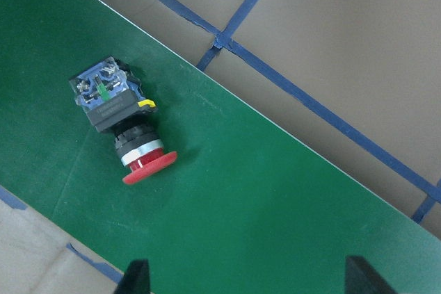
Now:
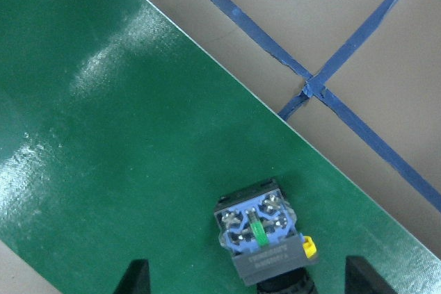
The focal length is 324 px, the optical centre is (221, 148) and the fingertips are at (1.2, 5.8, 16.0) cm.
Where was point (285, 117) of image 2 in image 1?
[202, 66]
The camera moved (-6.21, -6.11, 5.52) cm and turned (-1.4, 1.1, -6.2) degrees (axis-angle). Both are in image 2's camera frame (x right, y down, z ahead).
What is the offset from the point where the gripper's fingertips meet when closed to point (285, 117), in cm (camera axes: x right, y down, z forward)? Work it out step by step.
In image 1: (202, 66)
Lens distortion: small
With the camera's turn undone = (202, 66) rotated by (1.4, -1.1, 6.2) degrees = (205, 56)
Disparity in x = 205 - 285 = -80 px
Pixels from centre = 205 - 221 = -16 px
Depth = (focal length · move right - pixels from centre · move ahead) / disparity = (324 · (-6.21) - (-16) · 5.52) / (-80) = (-2012.04 - (-88.32)) / (-80) = -1923.72 / (-80) = 24.0 cm
Right of the camera = (x - centre x) · depth / focal length = (285 - 221) · 24.0 / 324 = 4.7 cm
Down from the camera = (y - centre y) · depth / focal length = (117 - 148) · 24.0 / 324 = -2.3 cm
Offset = (right, down, depth) - fingertips = (4.7, -2.3, 24.0) - (1.2, 5.8, 16.0) = (3.5, -8.1, 8.0) cm
Is that point where the fingertips would close? no
